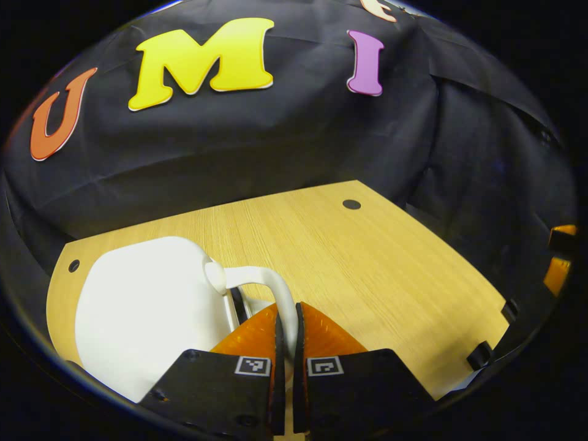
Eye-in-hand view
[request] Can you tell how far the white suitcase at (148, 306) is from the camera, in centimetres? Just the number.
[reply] 11.1
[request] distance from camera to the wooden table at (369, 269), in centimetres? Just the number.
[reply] 33.3
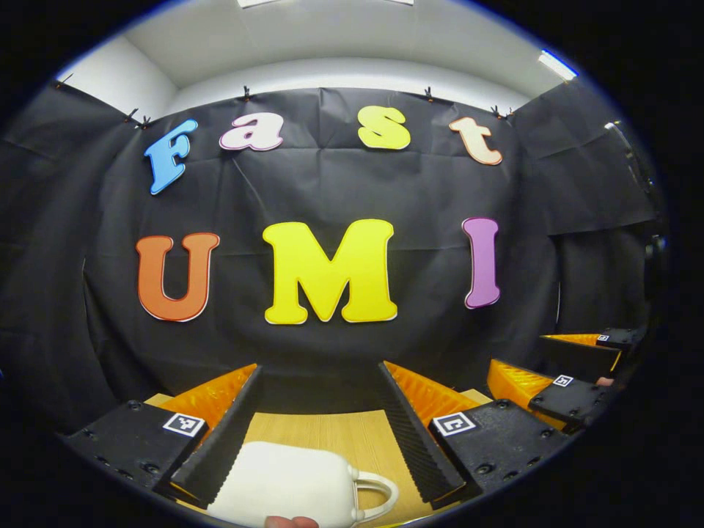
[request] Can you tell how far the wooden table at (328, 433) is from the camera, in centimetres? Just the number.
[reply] 43.7
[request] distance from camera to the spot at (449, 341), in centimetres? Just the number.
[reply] 57.4
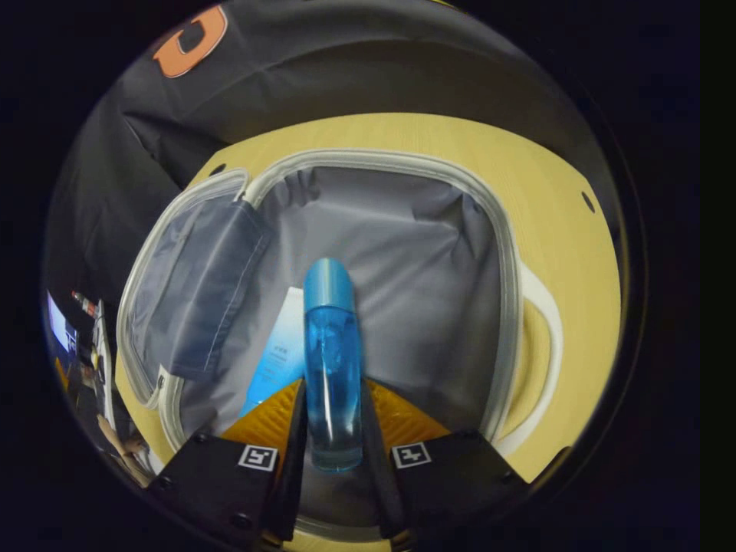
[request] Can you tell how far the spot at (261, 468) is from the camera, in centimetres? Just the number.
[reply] 5.2
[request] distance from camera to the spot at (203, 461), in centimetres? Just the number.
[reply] 4.6
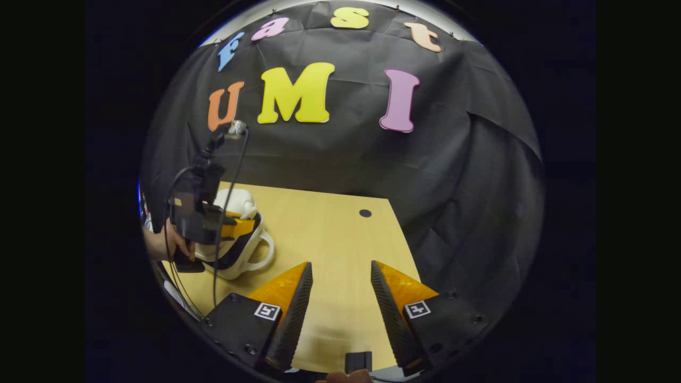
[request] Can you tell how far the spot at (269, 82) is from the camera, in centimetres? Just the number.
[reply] 55.0
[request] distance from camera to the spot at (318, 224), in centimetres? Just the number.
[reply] 64.8
